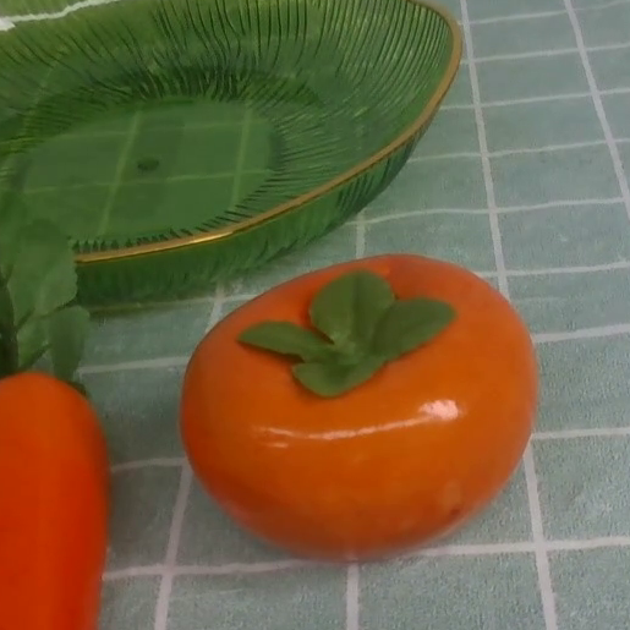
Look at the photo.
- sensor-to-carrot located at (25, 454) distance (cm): 26.9
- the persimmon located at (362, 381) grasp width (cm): 8.7
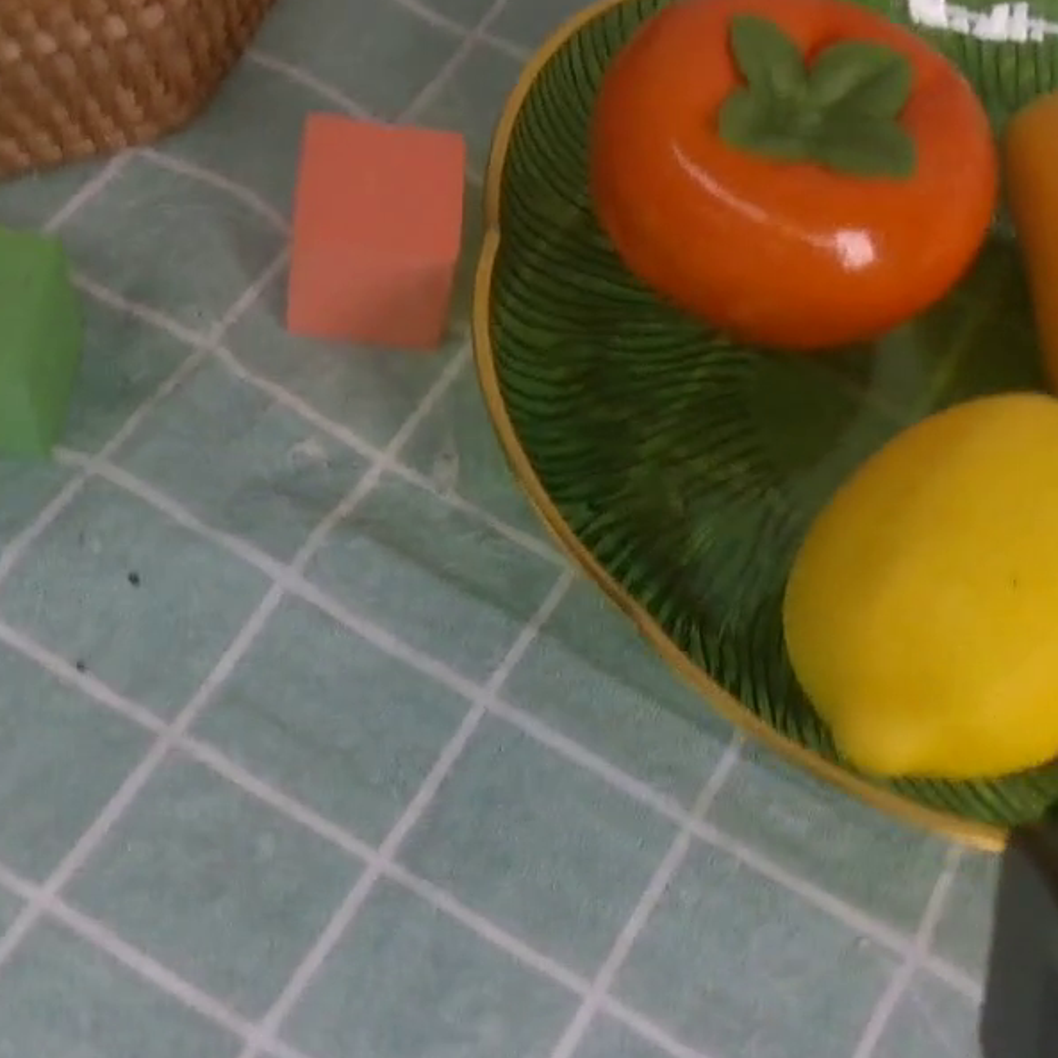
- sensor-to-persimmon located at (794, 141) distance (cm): 33.3
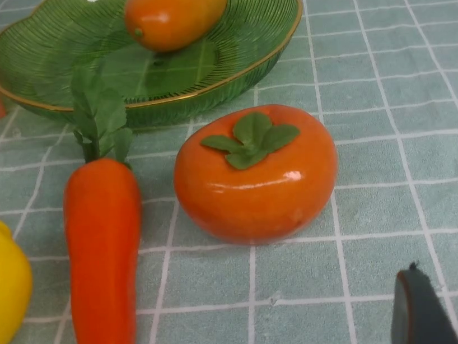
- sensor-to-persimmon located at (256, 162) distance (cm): 24.9
